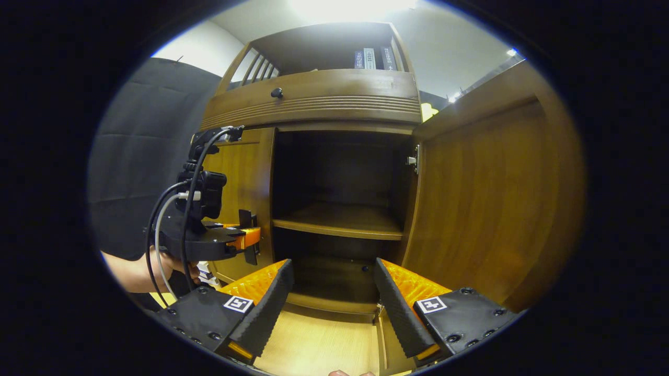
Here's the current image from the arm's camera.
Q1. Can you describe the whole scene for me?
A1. A fisheye view looks at a brown wooden cabinet with open doors, an inner shelf and a drawer above. Two black and orange gripper fingers reach in from the bottom, and another similar device with cables is by the left door, with a person's arm next to it. A dark covering hangs on the left, and a bright light shines from the ceiling.

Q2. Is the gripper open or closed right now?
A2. It is open.

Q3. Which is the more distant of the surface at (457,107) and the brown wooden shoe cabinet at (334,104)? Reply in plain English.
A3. In this photo, of the surface at (457,107) and the brown wooden shoe cabinet at (334,104), the more distant one is the brown wooden shoe cabinet at (334,104).

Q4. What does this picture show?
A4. A gripper with black and orange fingers is in front of a brown wooden cabinet with its doors open, while a second gripper device is at the left.

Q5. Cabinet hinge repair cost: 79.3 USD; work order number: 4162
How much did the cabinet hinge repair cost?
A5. The cabinet hinge repair cost 79.3 USD.

